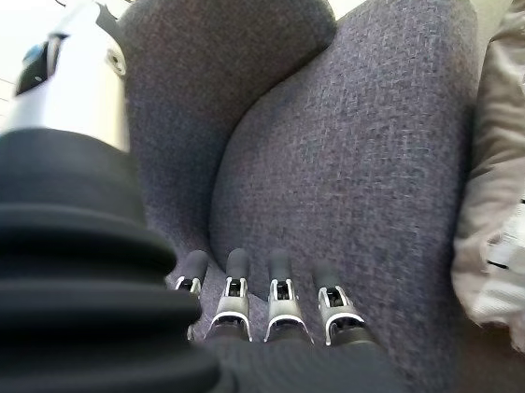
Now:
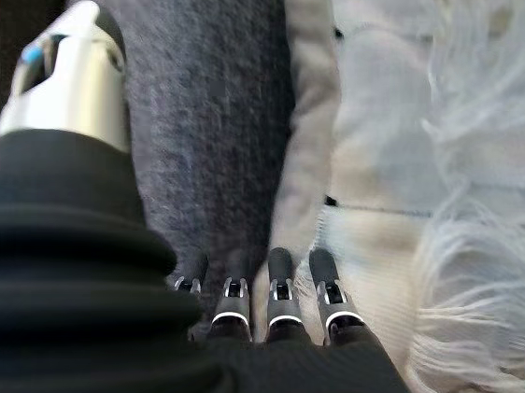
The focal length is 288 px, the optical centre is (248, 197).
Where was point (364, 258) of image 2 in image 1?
out of view
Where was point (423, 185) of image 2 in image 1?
out of view
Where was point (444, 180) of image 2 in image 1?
out of view
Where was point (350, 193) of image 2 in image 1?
out of view
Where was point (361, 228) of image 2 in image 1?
out of view
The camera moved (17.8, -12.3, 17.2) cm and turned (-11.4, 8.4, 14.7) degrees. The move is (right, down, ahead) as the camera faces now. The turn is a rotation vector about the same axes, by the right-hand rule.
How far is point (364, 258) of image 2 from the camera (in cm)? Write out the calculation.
In image 1: out of view, so can't triangulate
Depth ~ 12.1 cm
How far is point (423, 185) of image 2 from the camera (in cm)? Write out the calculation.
In image 1: out of view, so can't triangulate
Depth ~ 11.5 cm
